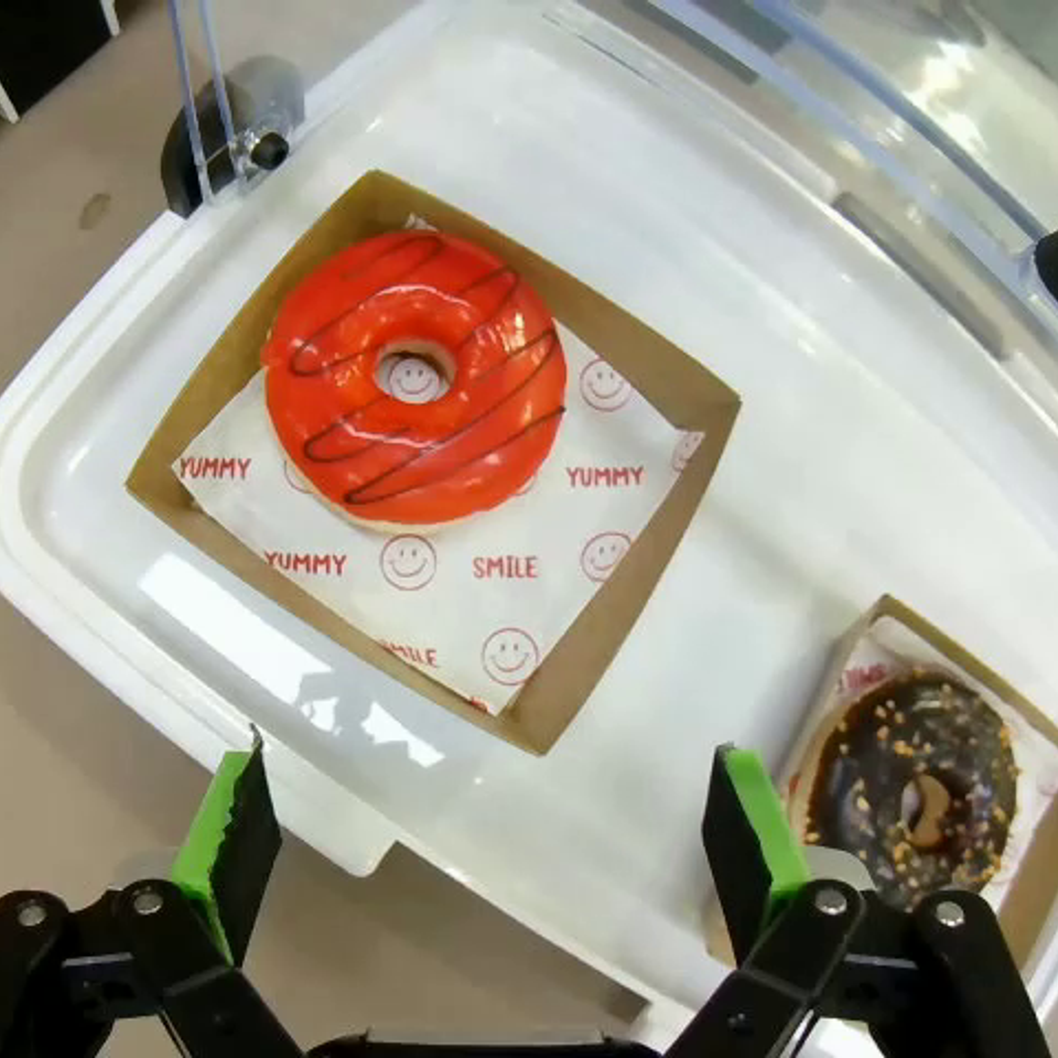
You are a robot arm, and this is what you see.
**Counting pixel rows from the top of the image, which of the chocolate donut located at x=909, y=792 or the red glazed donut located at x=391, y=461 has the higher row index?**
the chocolate donut

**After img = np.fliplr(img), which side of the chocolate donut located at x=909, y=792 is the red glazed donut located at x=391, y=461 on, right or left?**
right

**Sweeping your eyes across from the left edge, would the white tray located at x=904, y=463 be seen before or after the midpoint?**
after

